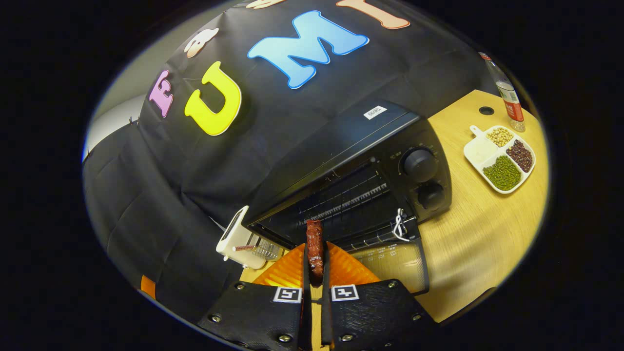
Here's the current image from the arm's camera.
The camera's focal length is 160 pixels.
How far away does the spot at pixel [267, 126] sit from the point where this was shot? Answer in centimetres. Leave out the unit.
49.5
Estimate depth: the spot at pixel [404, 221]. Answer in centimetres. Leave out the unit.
19.4
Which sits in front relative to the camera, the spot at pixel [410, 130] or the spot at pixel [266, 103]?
spot at pixel [410, 130]
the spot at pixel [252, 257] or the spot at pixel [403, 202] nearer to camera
spot at pixel [403, 202]
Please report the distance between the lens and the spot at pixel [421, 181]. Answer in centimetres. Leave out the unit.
13.0
